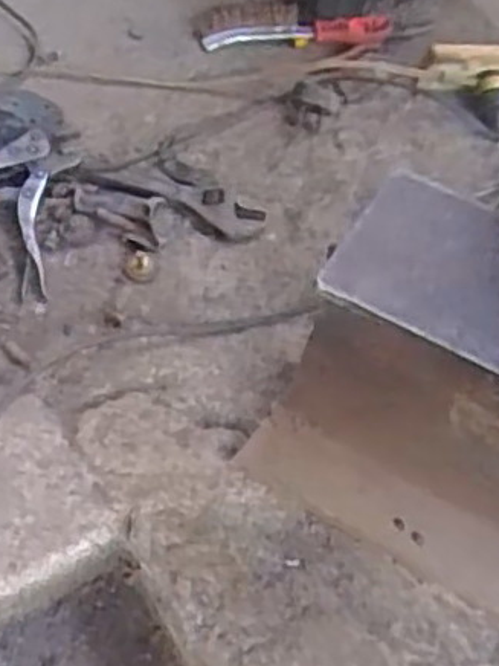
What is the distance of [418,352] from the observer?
637 millimetres

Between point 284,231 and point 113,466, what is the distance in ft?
1.042

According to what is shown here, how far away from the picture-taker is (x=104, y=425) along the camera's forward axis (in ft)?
2.481

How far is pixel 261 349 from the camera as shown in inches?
32.94

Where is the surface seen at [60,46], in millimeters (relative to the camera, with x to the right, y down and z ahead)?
(-225, -340, 1060)

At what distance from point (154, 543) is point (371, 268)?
0.942 feet

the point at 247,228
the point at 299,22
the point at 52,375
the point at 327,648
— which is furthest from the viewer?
the point at 299,22

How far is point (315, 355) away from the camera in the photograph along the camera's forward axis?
0.704m

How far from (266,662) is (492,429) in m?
0.226

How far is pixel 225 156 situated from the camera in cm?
99.4

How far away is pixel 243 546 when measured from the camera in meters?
0.706

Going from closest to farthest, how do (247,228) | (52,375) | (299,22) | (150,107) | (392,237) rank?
(392,237) → (52,375) → (247,228) → (150,107) → (299,22)

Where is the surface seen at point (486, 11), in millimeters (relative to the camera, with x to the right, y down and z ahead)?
(317, -432, 1233)

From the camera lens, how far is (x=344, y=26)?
45.67 inches

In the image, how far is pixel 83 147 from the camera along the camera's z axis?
935mm

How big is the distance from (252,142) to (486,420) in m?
0.491

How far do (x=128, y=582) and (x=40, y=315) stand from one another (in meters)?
0.250

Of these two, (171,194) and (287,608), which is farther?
(171,194)

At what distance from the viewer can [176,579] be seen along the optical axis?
26.94 inches

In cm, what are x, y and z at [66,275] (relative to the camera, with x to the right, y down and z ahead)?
(-17.7, -5.5, 87.0)

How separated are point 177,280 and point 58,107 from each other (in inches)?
11.19

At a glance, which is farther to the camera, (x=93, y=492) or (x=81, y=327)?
(x=81, y=327)

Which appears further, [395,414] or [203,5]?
[203,5]
